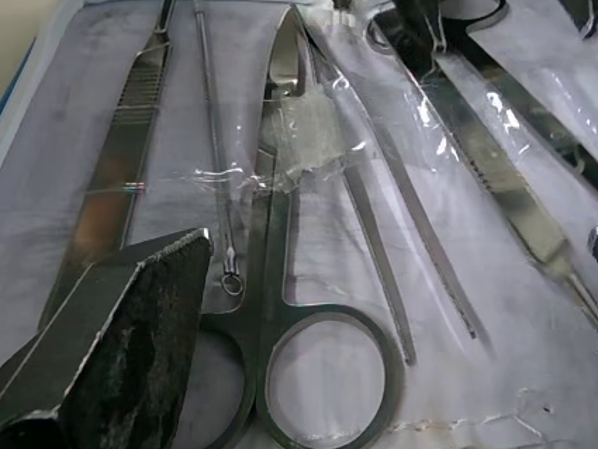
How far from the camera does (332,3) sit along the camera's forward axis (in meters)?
0.163

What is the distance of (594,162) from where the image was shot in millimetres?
110

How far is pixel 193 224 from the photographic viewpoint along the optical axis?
0.112 m

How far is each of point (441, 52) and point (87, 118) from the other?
8.9 centimetres

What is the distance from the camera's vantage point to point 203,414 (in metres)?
0.087

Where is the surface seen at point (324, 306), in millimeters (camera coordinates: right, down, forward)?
(5, 14, 98)

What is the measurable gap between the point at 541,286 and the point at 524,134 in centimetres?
4.0

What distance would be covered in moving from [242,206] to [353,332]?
1.41 inches

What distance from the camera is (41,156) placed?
0.402 ft

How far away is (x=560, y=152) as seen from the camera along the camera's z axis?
0.372 feet

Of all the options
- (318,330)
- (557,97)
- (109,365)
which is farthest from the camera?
(557,97)

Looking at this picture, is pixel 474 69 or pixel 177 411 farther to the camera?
pixel 474 69

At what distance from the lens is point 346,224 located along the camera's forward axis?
11.0 cm

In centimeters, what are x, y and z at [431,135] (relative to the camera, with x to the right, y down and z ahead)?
(3.0, -2.0, 12.2)

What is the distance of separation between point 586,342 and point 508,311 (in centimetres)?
1.3

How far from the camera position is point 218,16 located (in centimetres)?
16.0

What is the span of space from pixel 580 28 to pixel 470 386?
0.334 feet

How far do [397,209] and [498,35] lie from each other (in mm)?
68

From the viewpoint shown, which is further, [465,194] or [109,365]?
[465,194]

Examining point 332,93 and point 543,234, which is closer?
point 543,234

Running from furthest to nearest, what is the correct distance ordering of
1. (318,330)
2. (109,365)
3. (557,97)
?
(557,97) > (318,330) > (109,365)

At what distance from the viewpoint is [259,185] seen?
4.58 inches

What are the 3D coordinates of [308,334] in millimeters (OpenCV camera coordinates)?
(2, 19, 95)
